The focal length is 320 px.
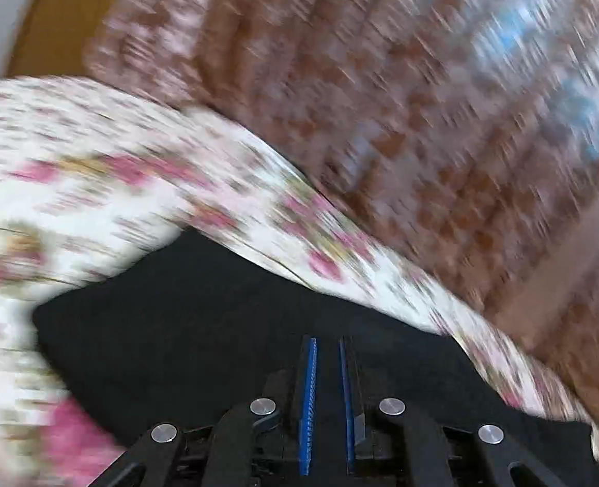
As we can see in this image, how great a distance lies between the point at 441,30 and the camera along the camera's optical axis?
41.3 cm

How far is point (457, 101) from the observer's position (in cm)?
45.9

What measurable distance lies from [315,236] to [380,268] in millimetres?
118

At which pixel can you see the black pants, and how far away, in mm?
(185, 319), 222 mm

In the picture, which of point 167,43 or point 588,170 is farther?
point 167,43

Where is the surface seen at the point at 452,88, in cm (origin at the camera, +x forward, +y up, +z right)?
(45.2, 27.1, 25.3)

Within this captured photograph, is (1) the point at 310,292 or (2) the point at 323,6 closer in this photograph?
(1) the point at 310,292

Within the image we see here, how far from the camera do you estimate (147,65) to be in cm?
51.9

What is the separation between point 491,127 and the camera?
46.1 cm

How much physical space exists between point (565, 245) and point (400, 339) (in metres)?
0.46

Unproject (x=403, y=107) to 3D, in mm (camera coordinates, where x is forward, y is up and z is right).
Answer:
(495, 238, 174)

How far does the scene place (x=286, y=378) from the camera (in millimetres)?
94

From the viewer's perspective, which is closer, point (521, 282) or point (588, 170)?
point (588, 170)

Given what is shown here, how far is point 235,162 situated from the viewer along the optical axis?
1.754ft

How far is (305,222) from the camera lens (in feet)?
1.63

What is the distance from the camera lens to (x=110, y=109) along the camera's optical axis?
459 mm

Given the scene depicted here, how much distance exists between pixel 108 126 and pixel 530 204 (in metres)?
0.73

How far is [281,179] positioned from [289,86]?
0.591 feet

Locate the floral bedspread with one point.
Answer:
(45, 191)
